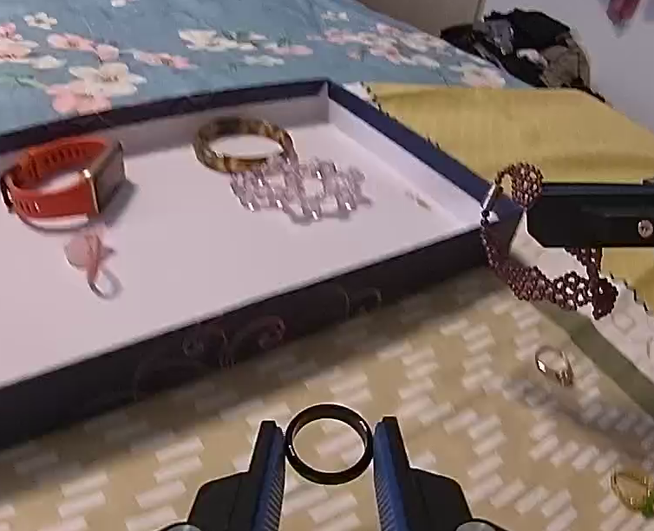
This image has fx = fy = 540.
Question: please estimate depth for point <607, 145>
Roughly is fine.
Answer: roughly 46 centimeters

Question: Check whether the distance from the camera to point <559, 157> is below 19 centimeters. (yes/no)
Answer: no

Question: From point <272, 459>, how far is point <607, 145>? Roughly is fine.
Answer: roughly 48 centimeters

